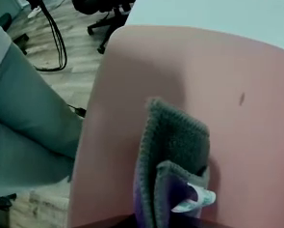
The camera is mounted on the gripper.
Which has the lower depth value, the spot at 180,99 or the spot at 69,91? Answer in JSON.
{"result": "spot at 180,99"}
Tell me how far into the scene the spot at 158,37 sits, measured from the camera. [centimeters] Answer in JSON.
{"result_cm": 20.4}
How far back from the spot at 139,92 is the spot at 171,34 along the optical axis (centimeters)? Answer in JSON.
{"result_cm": 4.2}
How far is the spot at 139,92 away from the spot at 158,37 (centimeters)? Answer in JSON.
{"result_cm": 9.9}
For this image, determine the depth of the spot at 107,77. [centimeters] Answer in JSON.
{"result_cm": 17.8}
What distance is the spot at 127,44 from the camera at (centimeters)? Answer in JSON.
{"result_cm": 20.1}
